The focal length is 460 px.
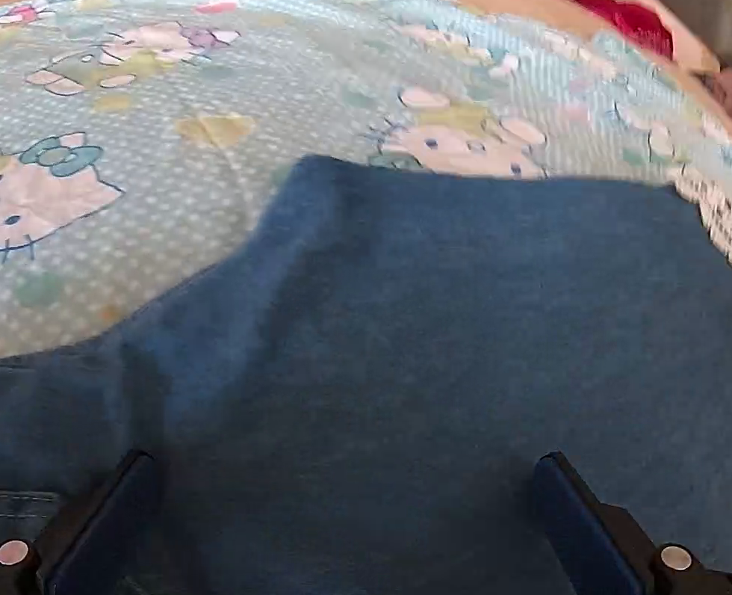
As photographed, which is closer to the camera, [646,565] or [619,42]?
[646,565]

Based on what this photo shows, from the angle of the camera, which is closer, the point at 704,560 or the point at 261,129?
the point at 704,560

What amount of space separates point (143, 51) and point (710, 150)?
1.764 ft

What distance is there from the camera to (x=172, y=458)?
0.297 feet

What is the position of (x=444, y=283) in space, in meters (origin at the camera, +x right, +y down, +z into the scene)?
(0.024, -0.004, 0.141)

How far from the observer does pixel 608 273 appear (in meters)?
0.167

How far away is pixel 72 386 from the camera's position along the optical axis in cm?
9.4

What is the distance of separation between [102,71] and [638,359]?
297 millimetres

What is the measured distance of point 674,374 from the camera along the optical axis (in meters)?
0.143

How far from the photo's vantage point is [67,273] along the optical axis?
12.8 cm

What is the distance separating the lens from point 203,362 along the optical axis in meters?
0.105

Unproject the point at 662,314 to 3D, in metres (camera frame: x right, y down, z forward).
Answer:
(0.123, 0.005, 0.162)

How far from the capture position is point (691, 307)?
0.170m

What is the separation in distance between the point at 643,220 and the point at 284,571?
0.216 meters

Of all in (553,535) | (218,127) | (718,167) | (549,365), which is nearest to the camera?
(553,535)

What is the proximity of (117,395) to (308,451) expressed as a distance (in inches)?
1.87

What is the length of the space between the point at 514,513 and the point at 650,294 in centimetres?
12.0

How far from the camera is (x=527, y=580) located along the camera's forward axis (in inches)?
3.55

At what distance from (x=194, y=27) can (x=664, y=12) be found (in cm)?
119.1

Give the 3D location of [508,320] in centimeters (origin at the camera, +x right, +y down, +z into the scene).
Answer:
(4.4, 0.7, 13.9)

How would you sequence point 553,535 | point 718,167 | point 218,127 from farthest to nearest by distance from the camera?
point 718,167, point 218,127, point 553,535

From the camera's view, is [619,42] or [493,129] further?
[619,42]

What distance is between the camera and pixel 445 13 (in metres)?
0.365
